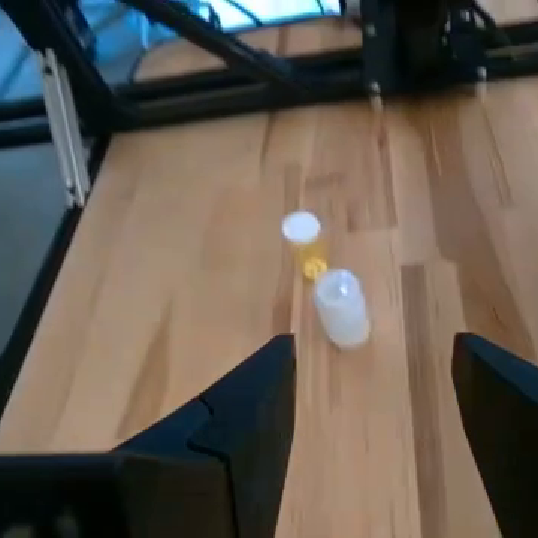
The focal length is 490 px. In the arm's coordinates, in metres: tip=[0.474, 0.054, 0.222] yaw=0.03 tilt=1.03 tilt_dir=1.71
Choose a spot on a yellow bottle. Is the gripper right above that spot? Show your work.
Yellow bottle: at (302, 224)
Where the gripper would land: (421, 531)
Offset right in the picture ≈ -0.064 m
Offset up in the picture ≈ 0.191 m
Picture right, in the arm's axes = (cos(yaw), sin(yaw)) = (cos(0.03), sin(0.03)) = (1.000, 0.030)
Picture up, in the arm's axes = (-sin(yaw), cos(yaw)) = (-0.030, 1.000)
Move = offset right * picture right + offset up * picture up = -0.064 * (1.000, 0.030) + 0.191 * (-0.030, 1.000) = (-0.070, 0.189) m
New position = tip + move = (0.474, 0.054) + (-0.070, 0.189) = (0.404, 0.243) m
Length of the move = sqrt((-0.070)^2 + 0.189^2) = 0.202 m
Lined up (within 0.02 m)? 0.202 >= 0.02, so no
